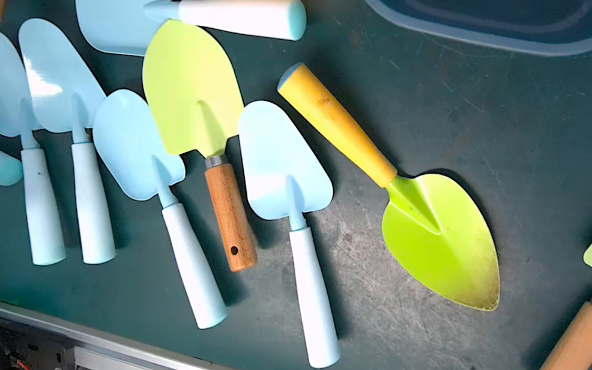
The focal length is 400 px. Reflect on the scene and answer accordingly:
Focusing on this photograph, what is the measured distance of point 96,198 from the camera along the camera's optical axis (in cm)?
39.1

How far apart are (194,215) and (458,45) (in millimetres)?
254

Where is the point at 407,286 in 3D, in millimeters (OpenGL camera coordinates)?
(90, -74, -311)

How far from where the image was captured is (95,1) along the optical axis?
0.356 meters

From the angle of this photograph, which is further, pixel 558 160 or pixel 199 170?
pixel 199 170

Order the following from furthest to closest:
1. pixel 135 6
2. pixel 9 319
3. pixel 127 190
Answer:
pixel 9 319 → pixel 127 190 → pixel 135 6

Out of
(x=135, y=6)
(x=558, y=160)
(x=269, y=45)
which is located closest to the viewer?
(x=558, y=160)

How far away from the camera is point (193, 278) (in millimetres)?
358

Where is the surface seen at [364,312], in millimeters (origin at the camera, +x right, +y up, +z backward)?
(59, -98, -330)

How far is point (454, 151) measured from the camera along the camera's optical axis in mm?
276

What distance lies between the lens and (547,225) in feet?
0.859

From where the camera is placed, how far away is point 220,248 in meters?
0.371

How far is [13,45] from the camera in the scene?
0.404 metres

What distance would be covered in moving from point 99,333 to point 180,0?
32.3 centimetres

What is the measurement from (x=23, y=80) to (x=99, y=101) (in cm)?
8.6

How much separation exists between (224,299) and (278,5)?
0.240 metres

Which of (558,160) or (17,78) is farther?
(17,78)

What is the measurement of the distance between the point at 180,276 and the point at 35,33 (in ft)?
0.750

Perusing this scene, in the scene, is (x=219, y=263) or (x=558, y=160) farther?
(x=219, y=263)

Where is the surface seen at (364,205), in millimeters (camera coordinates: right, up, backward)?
(55, -14, -311)

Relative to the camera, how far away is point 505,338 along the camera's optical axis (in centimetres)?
28.9

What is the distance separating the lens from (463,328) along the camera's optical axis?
11.81 inches

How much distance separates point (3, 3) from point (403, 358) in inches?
17.05
